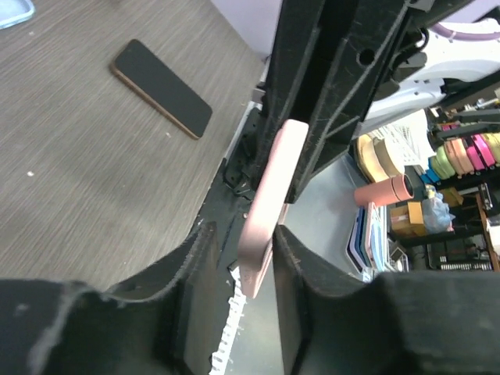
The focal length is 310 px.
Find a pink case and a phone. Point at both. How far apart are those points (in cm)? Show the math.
Pink case: at (268, 210), depth ≈ 12.8 cm
Phone: at (136, 66), depth ≈ 43.2 cm
Difference across the image ≈ 25.0 cm
Depth difference = 43.2 − 12.8 = 30.4 cm
Straight-line distance = √(difference across the image² + depth difference²) = √(25.0² + 30.4²) = 39.4 cm
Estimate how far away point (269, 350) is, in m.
0.46
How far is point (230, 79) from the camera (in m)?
0.60
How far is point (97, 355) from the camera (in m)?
0.04
